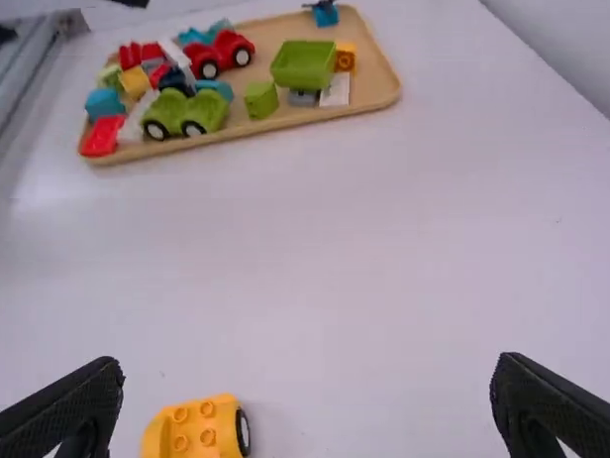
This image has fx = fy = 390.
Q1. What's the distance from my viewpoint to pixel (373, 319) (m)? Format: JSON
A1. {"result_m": 0.283}

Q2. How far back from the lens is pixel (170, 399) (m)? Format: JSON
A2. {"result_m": 0.265}

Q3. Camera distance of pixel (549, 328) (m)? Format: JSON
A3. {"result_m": 0.262}

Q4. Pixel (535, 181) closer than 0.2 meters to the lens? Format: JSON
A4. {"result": false}

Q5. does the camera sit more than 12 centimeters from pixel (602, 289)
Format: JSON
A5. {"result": true}

